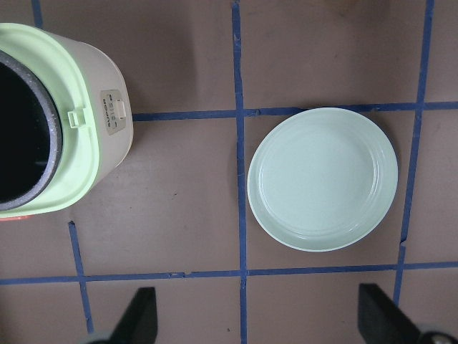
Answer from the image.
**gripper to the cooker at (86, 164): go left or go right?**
left

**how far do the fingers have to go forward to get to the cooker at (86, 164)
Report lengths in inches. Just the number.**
5

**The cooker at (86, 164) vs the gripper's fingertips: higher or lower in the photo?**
higher

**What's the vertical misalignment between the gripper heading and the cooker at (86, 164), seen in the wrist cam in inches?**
up by 2

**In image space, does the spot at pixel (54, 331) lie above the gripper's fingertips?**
no

